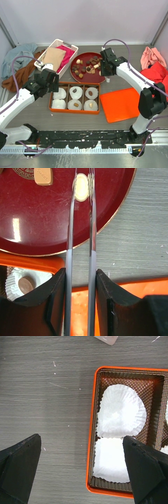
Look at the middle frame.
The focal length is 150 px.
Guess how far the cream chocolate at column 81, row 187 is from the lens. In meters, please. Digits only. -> 0.22
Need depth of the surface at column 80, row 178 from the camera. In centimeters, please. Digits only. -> 22
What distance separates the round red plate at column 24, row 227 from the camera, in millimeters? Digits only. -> 251
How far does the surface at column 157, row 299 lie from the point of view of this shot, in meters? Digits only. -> 0.03
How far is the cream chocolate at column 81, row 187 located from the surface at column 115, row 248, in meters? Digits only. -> 0.11
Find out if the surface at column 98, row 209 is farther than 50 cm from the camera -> Nope
